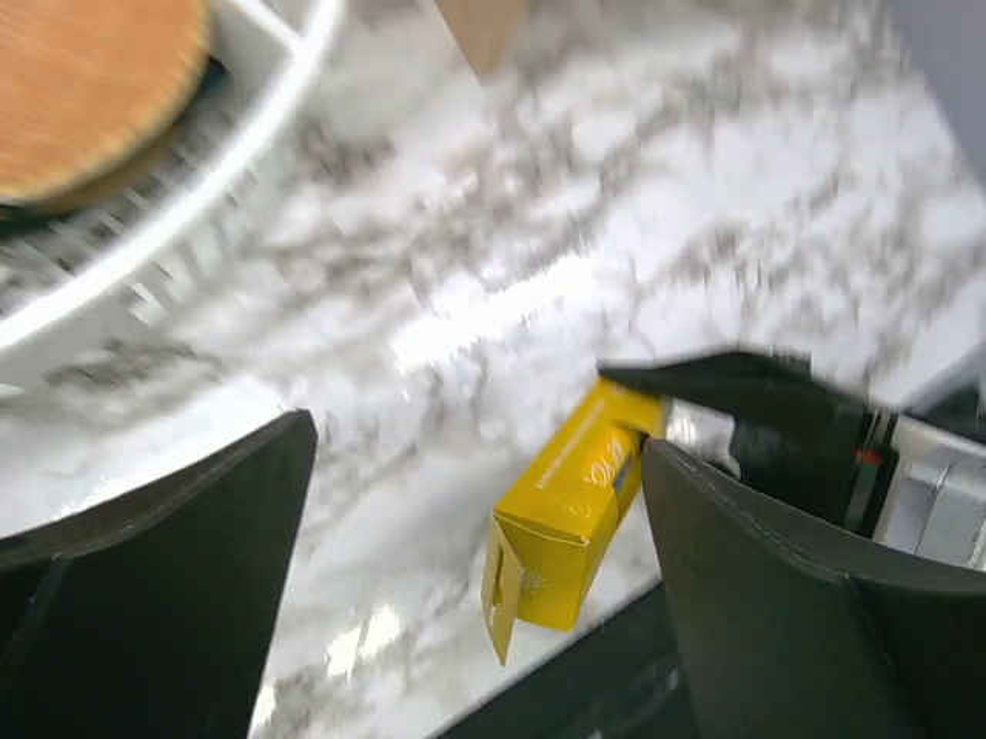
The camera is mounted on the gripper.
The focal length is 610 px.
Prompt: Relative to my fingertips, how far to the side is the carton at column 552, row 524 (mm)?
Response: right: 24

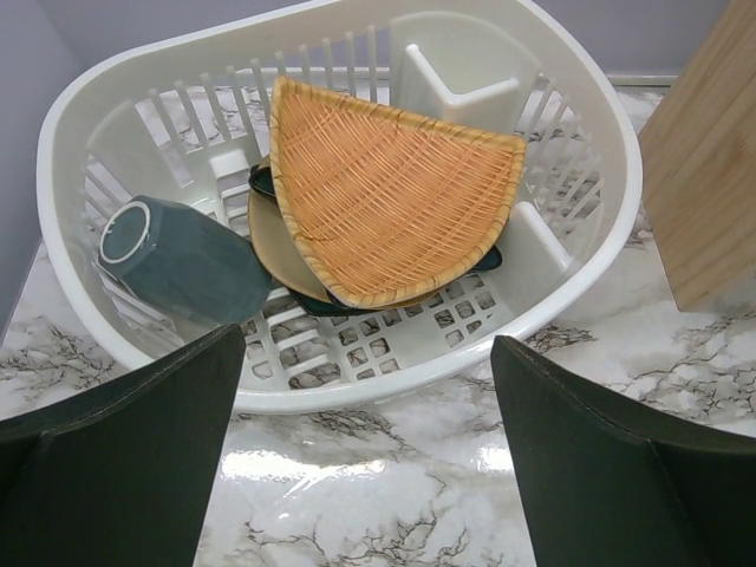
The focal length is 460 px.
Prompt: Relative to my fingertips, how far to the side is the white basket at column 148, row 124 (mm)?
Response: left: 203

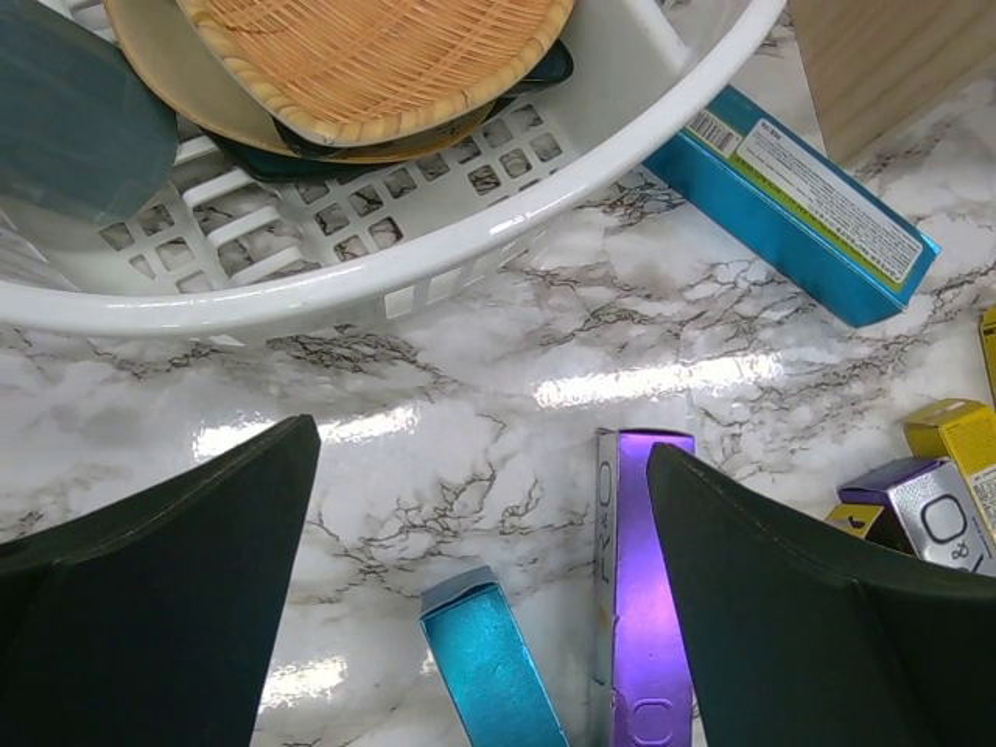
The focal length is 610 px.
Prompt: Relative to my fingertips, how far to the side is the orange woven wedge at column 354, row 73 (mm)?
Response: left: 59

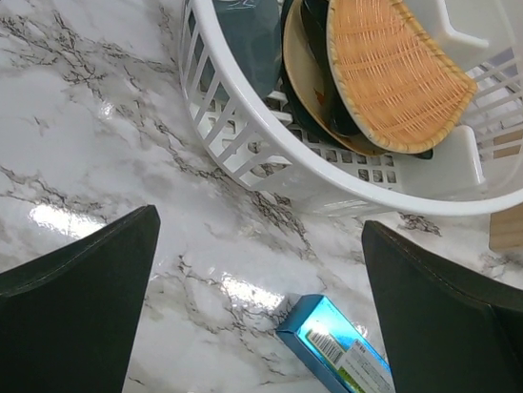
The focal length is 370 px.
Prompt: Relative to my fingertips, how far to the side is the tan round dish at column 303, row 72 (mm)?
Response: right: 38

